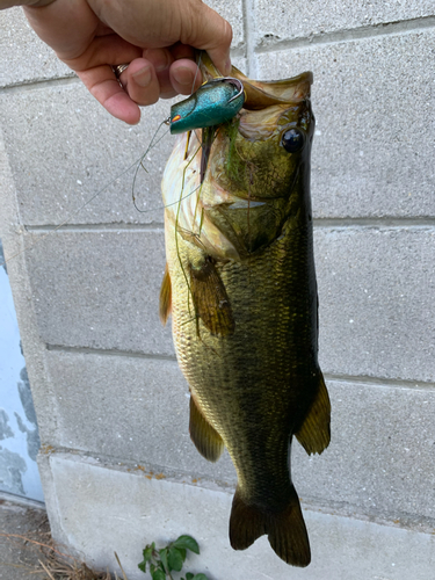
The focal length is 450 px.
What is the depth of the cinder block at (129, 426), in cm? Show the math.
Edges: (46, 353), (232, 486)
Actual size: about 37.4 cm
Size in the image = sqrt((232 - 46)^2 + (486 - 353)^2) = 229 px
Distance from the camera = focal length * actual size / size in the image = 450 * 37.4 / 229 = 73.5 cm
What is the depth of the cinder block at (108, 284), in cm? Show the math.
Edges: (27, 268), (163, 268)
Actual size: about 20.8 cm
Size in the image = 163 - 27 = 136 px
Distance from the camera = focal length * actual size / size in the image = 450 * 20.8 / 136 = 68.8 cm
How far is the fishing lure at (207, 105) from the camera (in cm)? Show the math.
Edges: (170, 111), (244, 96)
Actual size: about 4.5 cm
Size in the image = sqrt((244 - 170)^2 + (111 - 96)^2) = 76 px
Distance from the camera = focal length * actual size / size in the image = 450 * 4.5 / 76 = 26.6 cm
